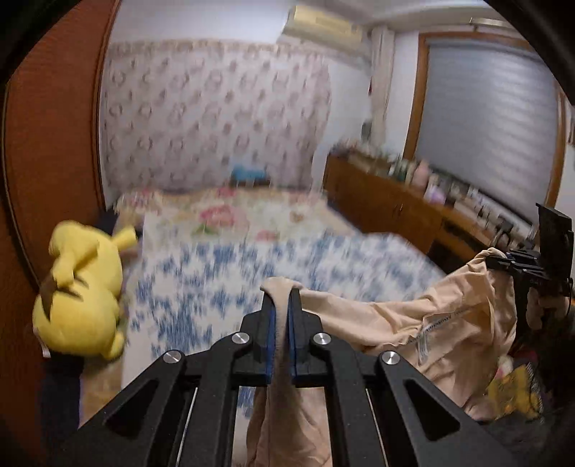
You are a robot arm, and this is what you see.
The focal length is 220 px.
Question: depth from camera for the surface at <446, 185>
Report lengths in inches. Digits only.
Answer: 52.6

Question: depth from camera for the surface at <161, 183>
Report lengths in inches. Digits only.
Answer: 71.5

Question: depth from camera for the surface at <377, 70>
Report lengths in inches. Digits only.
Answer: 62.4

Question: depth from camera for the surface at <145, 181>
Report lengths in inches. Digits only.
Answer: 68.6

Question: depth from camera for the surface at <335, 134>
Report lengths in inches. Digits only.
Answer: 85.4

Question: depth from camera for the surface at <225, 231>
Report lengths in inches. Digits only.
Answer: 39.8

